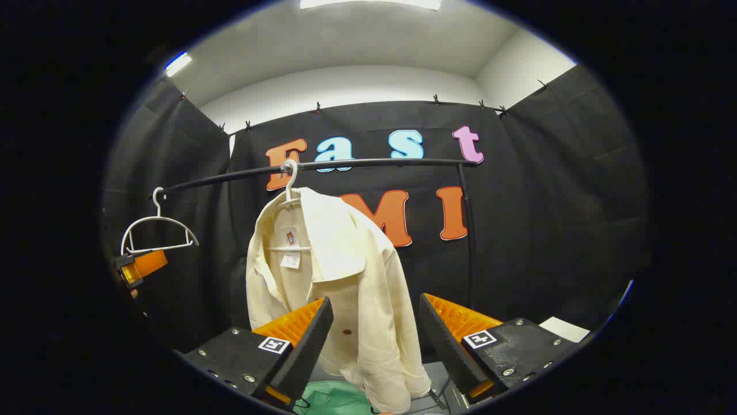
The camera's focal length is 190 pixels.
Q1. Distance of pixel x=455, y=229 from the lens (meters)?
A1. That's 0.910m.

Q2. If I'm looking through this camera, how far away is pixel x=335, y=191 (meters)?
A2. About 0.972m.

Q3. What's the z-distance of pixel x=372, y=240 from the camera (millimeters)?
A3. Somewhere near 242mm.

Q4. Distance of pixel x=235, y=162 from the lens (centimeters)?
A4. 105.2cm, roughly.

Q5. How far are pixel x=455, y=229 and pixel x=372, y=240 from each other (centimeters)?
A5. Straight line: 81.2cm.

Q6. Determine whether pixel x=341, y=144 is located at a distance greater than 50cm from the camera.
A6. Yes.

